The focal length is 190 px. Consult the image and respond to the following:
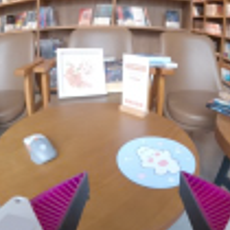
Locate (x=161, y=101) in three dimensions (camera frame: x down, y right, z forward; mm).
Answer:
(-72, 253, 1040)

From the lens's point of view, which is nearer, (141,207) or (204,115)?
(141,207)

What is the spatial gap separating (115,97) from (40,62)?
526 millimetres

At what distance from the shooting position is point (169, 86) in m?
1.254

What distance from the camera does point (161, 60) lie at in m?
0.969

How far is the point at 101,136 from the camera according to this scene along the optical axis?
1.867 feet

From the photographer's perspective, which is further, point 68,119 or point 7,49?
point 7,49

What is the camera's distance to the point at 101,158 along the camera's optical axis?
18.84 inches

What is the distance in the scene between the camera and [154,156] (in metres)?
0.482

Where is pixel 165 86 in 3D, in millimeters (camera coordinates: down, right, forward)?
(-191, 337, 1251)

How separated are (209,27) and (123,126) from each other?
11.496 ft

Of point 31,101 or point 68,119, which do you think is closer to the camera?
point 68,119

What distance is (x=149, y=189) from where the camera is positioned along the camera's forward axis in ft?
1.264

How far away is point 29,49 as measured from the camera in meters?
1.212

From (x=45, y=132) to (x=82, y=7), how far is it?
6.539 ft

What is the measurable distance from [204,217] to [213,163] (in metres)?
1.321

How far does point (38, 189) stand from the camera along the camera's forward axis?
1.220 feet

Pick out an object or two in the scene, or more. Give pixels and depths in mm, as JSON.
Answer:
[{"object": "small pale grey mouse", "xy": [40, 147], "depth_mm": 457}, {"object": "round wooden table", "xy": [110, 198], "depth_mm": 366}, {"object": "round light-blue mouse mat", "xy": [156, 161], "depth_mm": 466}]
